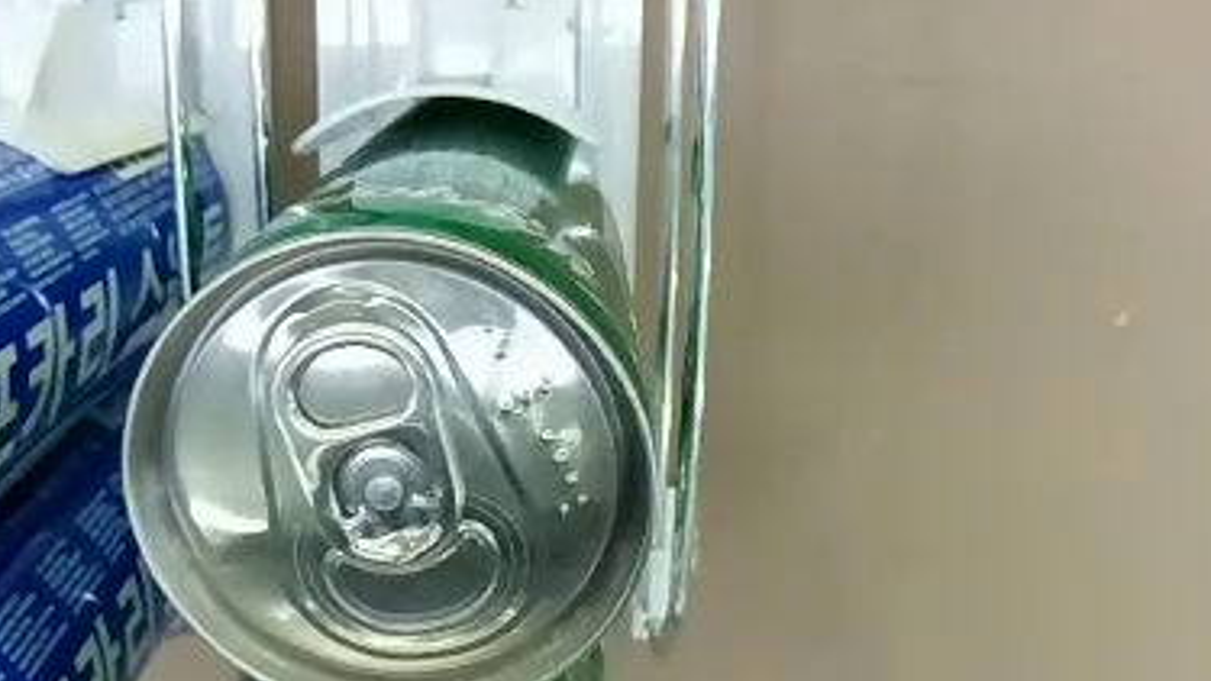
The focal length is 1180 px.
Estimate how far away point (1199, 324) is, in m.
0.25
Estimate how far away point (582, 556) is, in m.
0.11
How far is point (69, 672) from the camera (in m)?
0.16
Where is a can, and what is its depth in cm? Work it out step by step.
Location: (392, 459)
Edge pixels: (260, 239), (598, 633)
Span in the image = √((598 - 260)² + (633 - 239)²) = 519 px
True span ≈ 5.0 cm
Depth = focal length × true span / span in the image = 1180 × 5.0 / 519 = 11.4 cm
